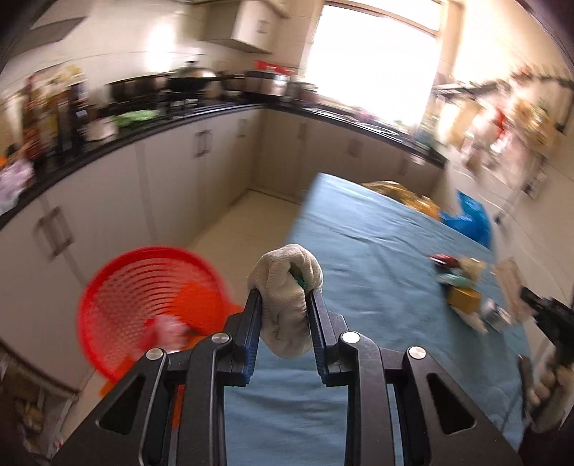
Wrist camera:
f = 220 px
What distance is there between the crumpled off-white cloth seen at (285,287) and the blue-covered table seen at (359,272)? Use a full sentence.

The crumpled off-white cloth seen at (285,287) and the blue-covered table seen at (359,272) sit about 26.3 centimetres from each other.

Tell me if the blue-covered table seen at (359,272) is farther away than the point at (335,393). Reply YES or NO.

YES.

Could you tell me how far apart the point at (312,67) and the dark counter seen at (199,112) really are? Use a full sentence.

The 3D distance between the point at (312,67) and the dark counter seen at (199,112) comes to 150.9 centimetres.

What is the depth value of the crumpled off-white cloth seen at (285,287)? Use a full sentence.

In camera coordinates, the crumpled off-white cloth seen at (285,287) has a depth of 11.1 centimetres.

Tell me the distance between the point at (260,186) and the point at (198,170). Use a full sentence.

In the real scene, the point at (260,186) and the point at (198,170) are separated by 90.3 centimetres, point to point.

Tell me the distance between the camera and the point at (342,248). Use a full sentence.

The range from the camera to the point at (342,248) is 38.3 centimetres.

depth of the dark counter seen at (199,112)
Use a full sentence.

The camera sees the dark counter seen at (199,112) at a depth of 85.3 centimetres.

